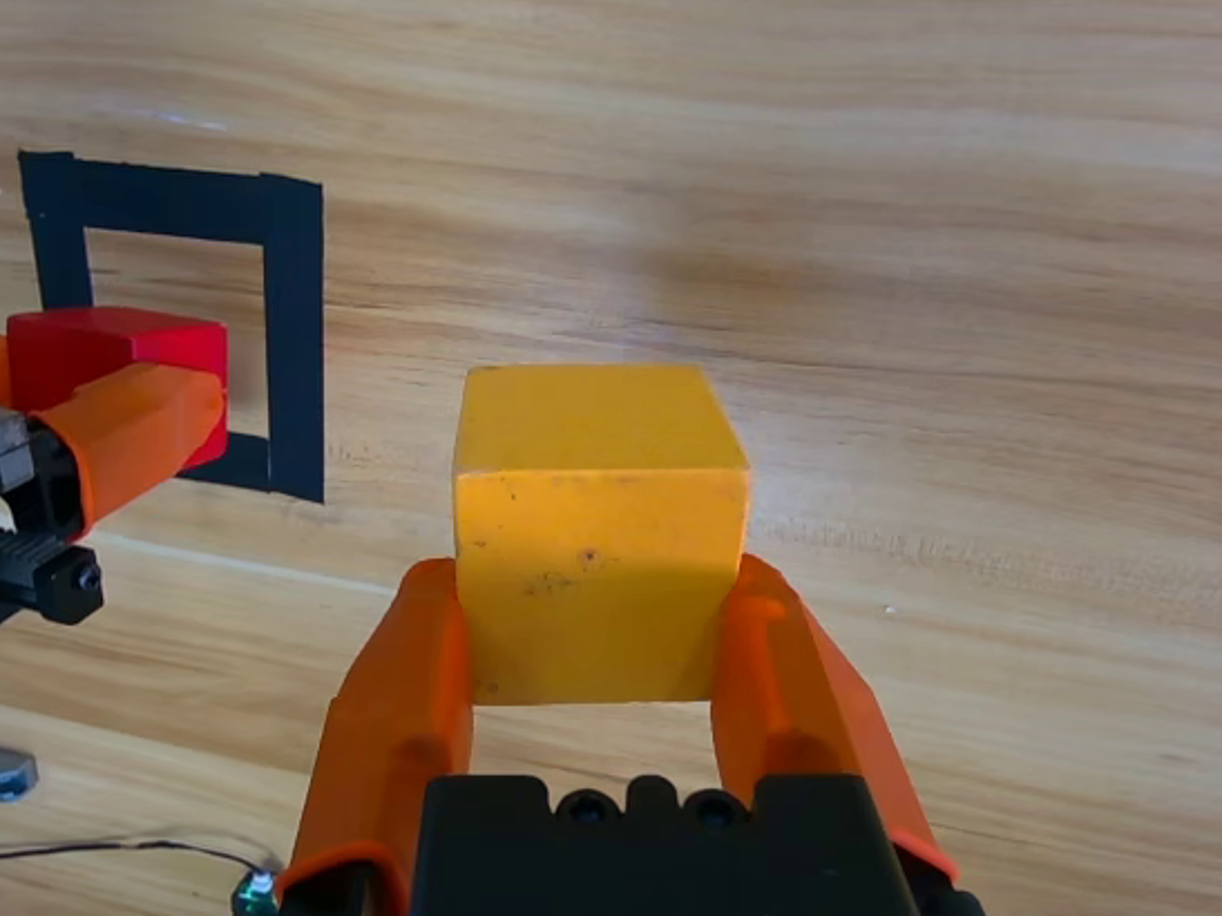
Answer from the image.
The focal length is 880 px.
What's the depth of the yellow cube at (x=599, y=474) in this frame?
Close to 11.8 centimetres.
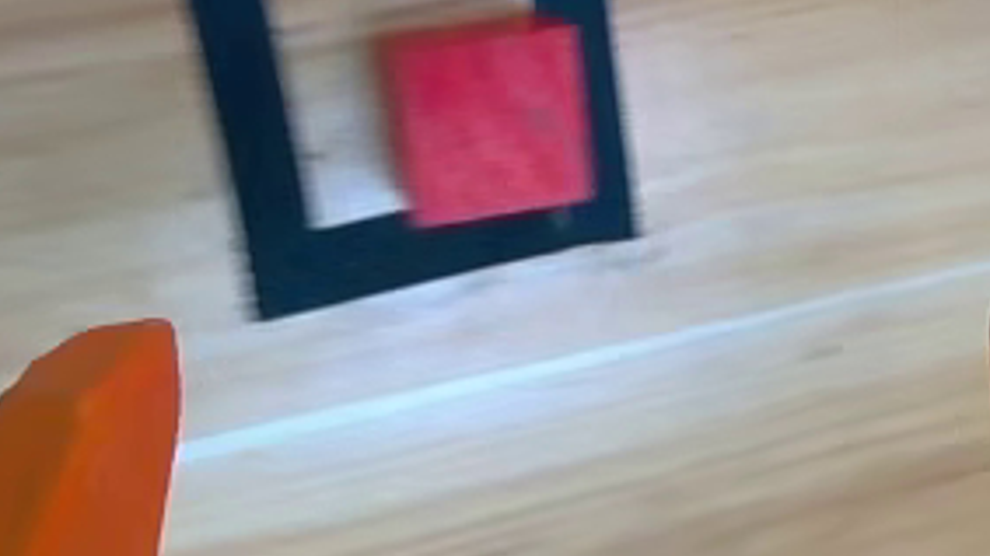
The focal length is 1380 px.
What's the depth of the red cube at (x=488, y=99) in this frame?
Close to 31.0 centimetres.
